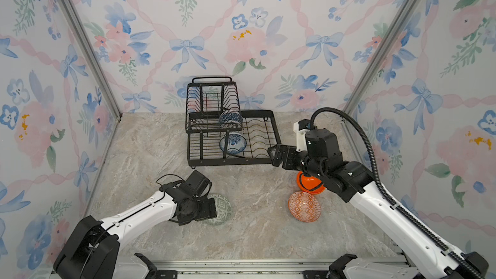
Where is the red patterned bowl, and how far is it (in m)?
(304, 206), 0.904 m
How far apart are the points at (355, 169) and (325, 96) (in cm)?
75.0
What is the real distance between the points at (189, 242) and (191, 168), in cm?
30.1
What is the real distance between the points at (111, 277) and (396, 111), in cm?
107.1
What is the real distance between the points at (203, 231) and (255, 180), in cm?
29.7
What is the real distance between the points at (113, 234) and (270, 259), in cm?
56.9
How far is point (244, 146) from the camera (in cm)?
104.4
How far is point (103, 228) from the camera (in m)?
0.45
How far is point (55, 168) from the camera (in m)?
0.78
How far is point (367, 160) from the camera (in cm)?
109.4
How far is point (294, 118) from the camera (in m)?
1.22
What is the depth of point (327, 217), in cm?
89.3
